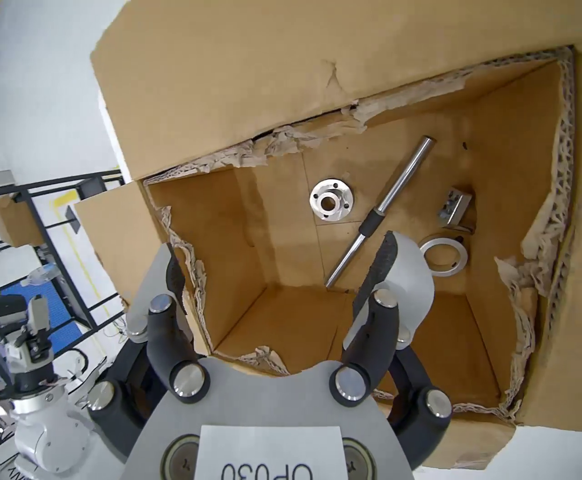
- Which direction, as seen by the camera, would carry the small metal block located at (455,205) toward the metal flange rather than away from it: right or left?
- left
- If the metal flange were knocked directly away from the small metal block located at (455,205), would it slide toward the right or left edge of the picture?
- left
